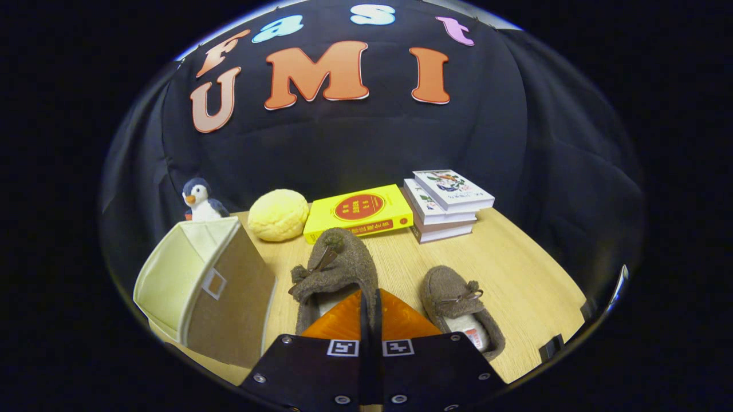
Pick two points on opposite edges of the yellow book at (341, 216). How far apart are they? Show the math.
Physical span ≈ 25.8 cm
Endpoints: (305, 223), (408, 204)
Span in pixels = √((408 − 305)² + (223 − 204)²) = 105 px
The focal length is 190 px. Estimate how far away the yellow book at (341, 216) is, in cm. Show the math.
Depth = focal length × physical span ÷ span in pixels = 190 × 25.8 ÷ 105 = 46.7 cm
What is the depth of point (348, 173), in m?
0.671
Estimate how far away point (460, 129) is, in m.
0.622
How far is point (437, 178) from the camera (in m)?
0.550
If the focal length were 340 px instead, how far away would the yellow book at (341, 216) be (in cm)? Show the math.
Depth = focal length × physical span ÷ span in pixels = 340 × 25.8 ÷ 105 = 83.5 cm
